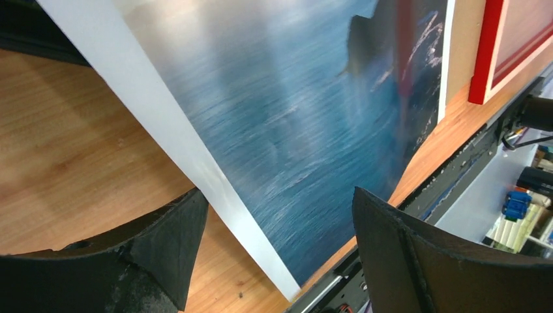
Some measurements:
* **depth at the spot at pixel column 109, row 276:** 6 centimetres.
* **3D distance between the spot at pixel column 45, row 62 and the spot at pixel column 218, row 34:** 7 centimetres.
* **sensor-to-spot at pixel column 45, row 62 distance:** 12 centimetres.
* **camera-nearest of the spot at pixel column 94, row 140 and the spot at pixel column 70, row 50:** The spot at pixel column 70, row 50.
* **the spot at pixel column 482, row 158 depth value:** 56 centimetres.
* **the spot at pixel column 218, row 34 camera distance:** 11 centimetres.
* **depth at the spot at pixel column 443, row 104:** 35 centimetres.
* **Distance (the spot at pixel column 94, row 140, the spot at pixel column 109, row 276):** 10 centimetres.
